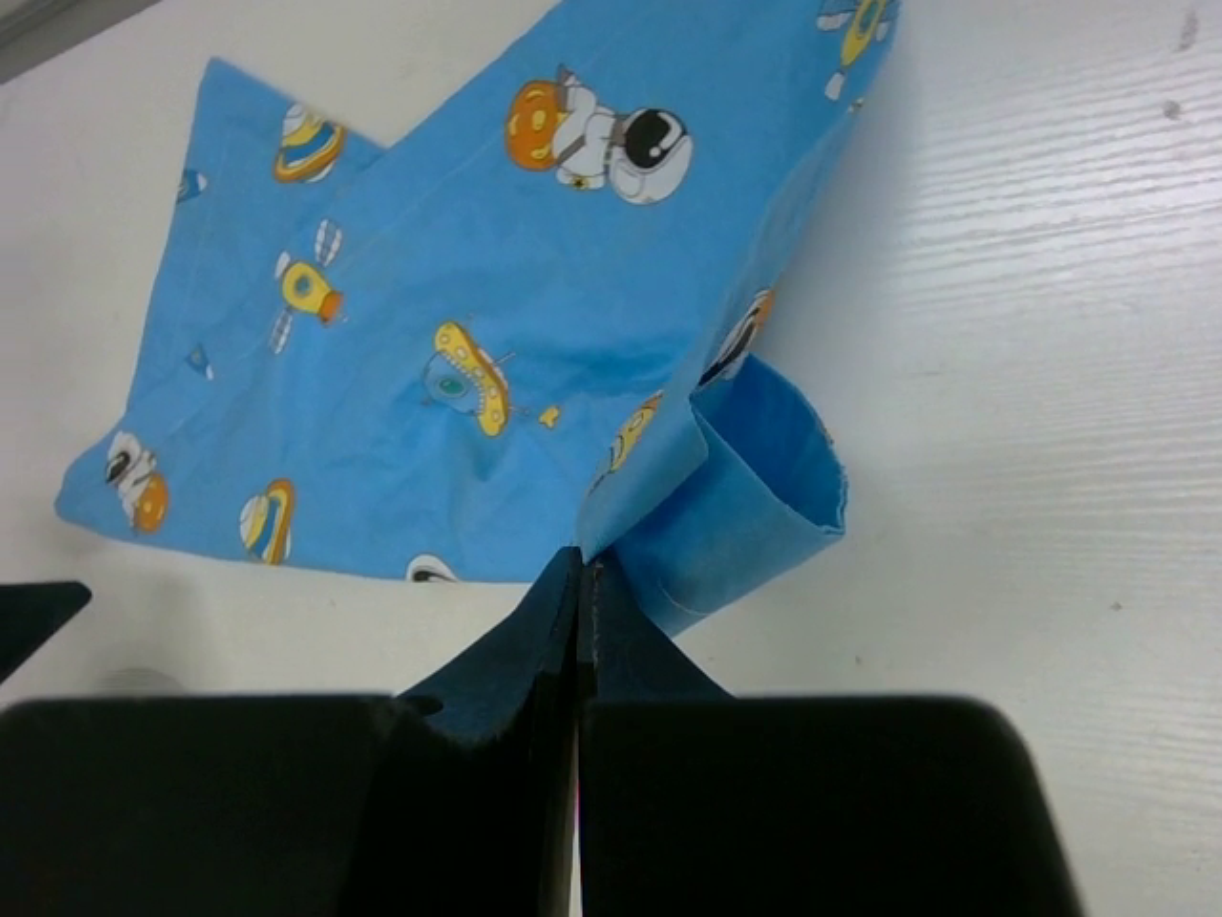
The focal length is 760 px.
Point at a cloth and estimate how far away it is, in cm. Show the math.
Pixel: (447, 354)
Endpoints: (443, 578), (498, 59)
Apparent size = √((498 - 443)² + (578 - 59)²) = 522 px
Physical size ≈ 23.3 cm
Distance = focal length · physical size / apparent size = 760 · 23.3 / 522 = 33.9 cm
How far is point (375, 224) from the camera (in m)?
0.357
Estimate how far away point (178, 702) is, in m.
0.034
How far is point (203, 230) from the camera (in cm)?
41.3
